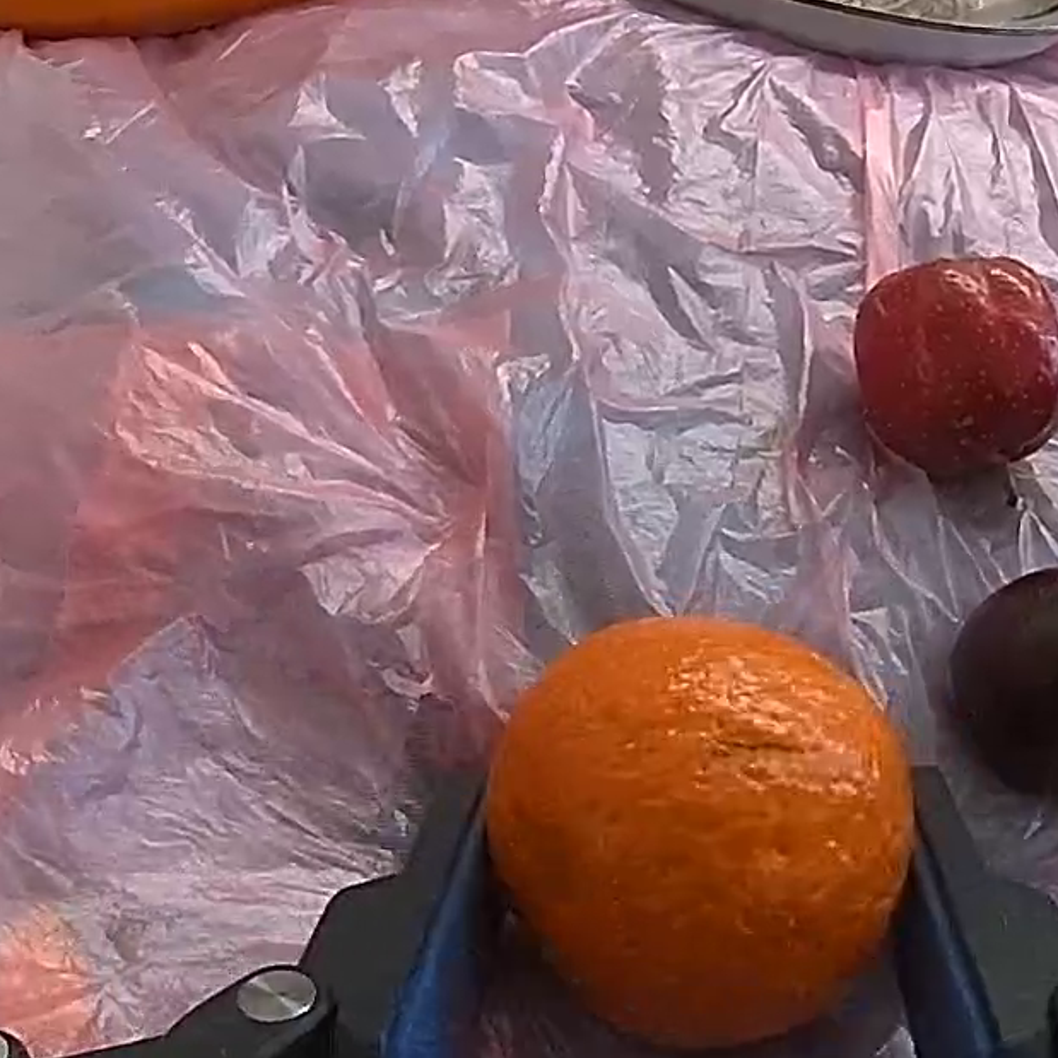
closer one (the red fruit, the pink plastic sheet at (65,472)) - The pink plastic sheet.
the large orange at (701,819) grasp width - 1.6 inches.
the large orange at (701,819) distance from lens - 3.5 inches.
